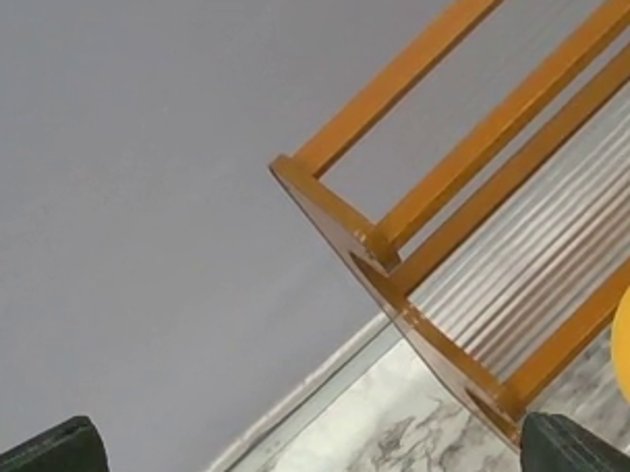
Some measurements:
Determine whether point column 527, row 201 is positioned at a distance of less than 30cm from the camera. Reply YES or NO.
NO
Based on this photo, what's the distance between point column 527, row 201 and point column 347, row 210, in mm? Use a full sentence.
Between point column 527, row 201 and point column 347, row 210, the distance is 388mm.
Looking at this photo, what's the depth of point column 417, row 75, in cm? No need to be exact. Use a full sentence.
From the lens, point column 417, row 75 is about 48cm away.
